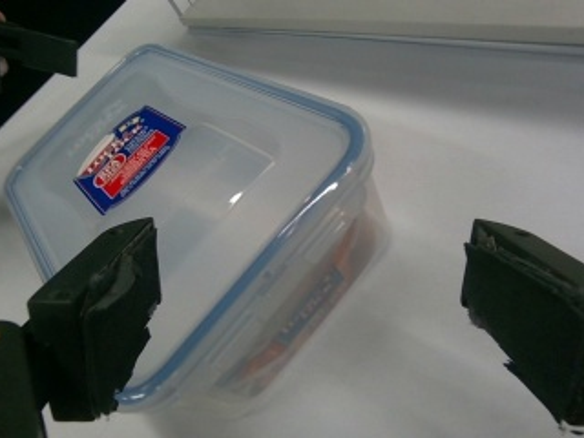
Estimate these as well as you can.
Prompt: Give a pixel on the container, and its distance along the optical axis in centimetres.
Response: column 192, row 183, 15cm

